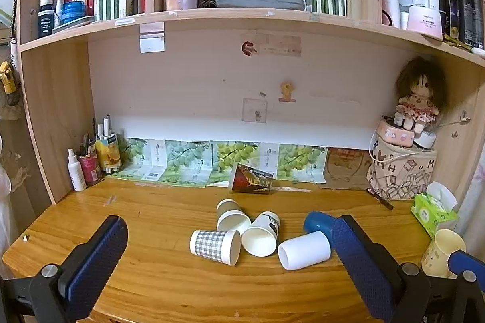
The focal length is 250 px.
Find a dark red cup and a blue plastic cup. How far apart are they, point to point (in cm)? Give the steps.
Dark red cup: at (251, 179), depth ≈ 63.7 cm
Blue plastic cup: at (316, 222), depth ≈ 47.2 cm
Offset across the image ≈ 14.2 cm
Depth offset = 63.7 - 47.2 = 16.5 cm
Total distance = √(offset across the image² + depth offset²) = √(14.2² + 16.5²) = 21.8 cm
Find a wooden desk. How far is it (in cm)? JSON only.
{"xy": [163, 283], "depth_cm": 38.9}
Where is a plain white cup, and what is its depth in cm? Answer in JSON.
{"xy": [304, 252], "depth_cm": 40.6}
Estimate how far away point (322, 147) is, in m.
0.718
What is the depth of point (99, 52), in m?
0.680
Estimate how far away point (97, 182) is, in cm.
70.3
